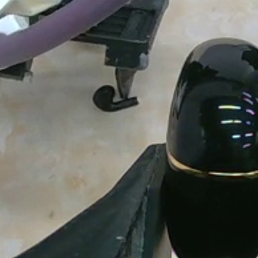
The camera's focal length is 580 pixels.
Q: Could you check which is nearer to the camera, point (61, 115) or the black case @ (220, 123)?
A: the black case @ (220, 123)
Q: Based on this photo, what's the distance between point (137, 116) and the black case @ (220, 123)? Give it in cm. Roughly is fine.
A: 29 cm
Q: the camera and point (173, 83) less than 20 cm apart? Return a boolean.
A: false
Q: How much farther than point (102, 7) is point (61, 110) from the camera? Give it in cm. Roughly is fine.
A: 23 cm
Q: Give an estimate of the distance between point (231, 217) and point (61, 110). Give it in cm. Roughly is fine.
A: 31 cm
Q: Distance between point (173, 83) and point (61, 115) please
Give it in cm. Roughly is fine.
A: 8 cm
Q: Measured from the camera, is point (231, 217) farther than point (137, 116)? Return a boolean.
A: false
